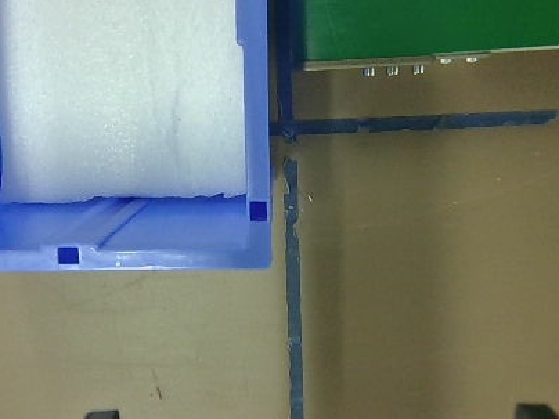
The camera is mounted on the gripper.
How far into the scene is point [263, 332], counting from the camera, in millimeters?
471 mm from the camera.

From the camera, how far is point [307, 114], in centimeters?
44 cm, roughly.

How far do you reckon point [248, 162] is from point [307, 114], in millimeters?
The distance is about 140 mm.

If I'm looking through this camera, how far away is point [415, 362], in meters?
Estimated at 0.48 m.

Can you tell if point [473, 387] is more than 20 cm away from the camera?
Yes

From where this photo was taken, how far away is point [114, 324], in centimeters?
Depth: 47 cm.

